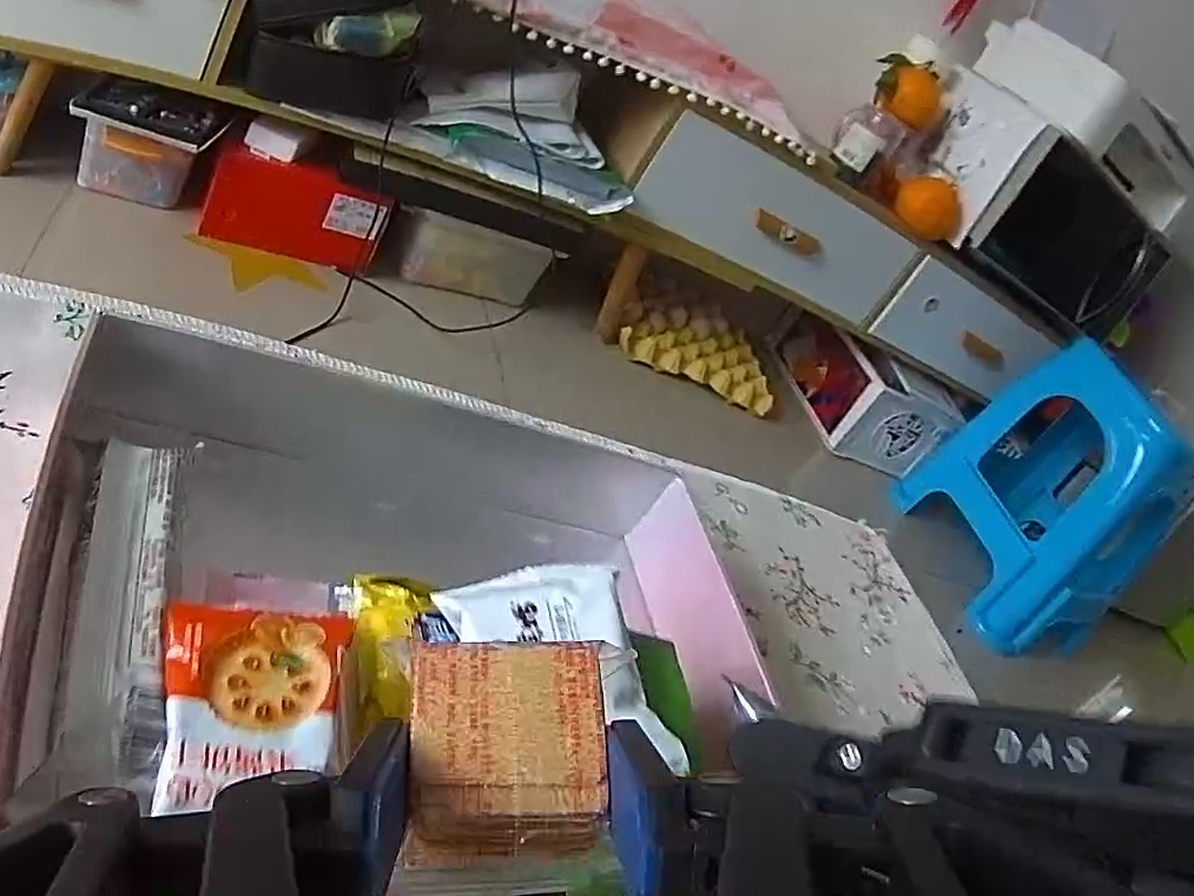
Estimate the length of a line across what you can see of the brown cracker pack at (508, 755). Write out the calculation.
Actual span: about 3.6 cm
Edge pixels: (508, 643), (508, 854)
Span in pixels = 854 - 643 = 211 px
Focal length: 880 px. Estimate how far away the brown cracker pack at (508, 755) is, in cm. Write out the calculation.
Depth = focal length * actual span / span in pixels = 880 * 3.6 / 211 = 15.0 cm
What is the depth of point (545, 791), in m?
0.136
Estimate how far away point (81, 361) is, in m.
0.244
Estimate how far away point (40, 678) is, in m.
0.193
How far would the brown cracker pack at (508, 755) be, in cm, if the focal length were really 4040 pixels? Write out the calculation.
Depth = focal length * actual span / span in pixels = 4040 * 3.6 / 211 = 68.9 cm
